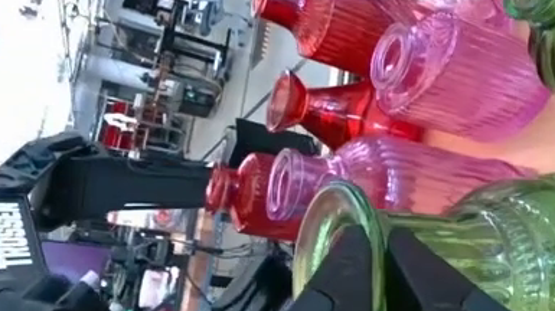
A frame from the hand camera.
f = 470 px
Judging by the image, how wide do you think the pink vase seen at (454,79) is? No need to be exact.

2 inches

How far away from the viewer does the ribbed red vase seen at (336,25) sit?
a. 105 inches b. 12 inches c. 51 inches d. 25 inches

b.

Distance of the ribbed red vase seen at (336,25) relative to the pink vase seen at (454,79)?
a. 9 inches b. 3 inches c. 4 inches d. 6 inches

c.

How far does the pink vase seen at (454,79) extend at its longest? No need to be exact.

4 inches

